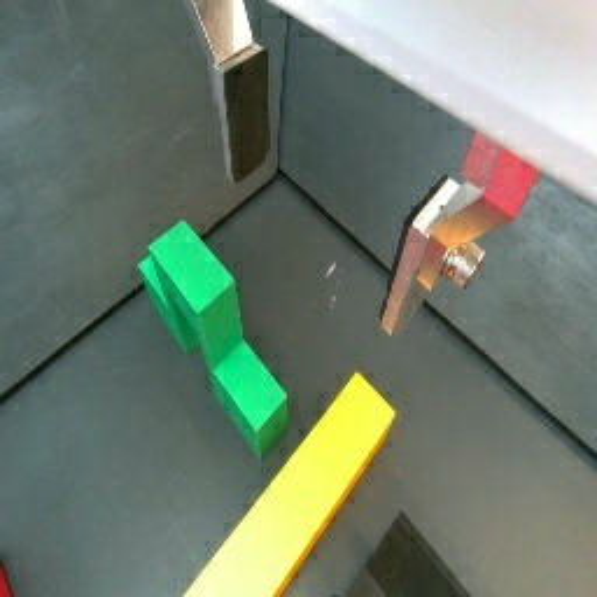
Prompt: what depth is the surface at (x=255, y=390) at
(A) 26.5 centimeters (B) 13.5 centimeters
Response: (A)

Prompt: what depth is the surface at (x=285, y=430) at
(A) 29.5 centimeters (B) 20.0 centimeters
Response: (A)

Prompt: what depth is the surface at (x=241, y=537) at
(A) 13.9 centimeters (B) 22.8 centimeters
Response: (B)

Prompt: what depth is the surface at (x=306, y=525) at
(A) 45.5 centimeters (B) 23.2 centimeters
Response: (B)

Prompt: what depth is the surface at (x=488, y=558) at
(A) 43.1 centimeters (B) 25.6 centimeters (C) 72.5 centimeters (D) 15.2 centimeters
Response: (B)

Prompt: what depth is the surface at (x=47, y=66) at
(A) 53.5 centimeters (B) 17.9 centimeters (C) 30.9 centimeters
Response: (C)

